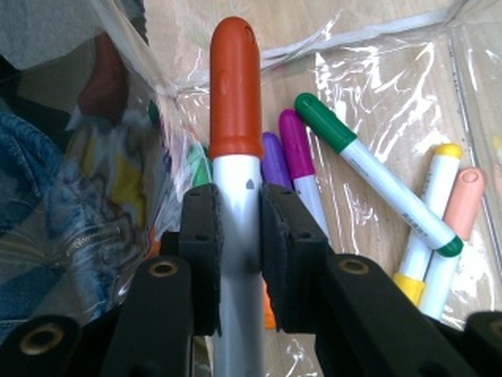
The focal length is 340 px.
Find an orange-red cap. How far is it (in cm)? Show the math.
Position in the image: (236, 93)
Opposite edges: (210, 88), (259, 88)
Size in the image = 259 - 210 = 49 px
Actual size: about 1.7 cm
Distance = focal length * actual size / size in the image = 340 * 1.7 / 49 = 11.8 cm
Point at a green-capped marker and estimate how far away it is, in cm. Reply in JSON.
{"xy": [379, 177], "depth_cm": 21.3}
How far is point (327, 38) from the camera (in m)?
0.23
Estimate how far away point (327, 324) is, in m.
0.07
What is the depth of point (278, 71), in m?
0.24
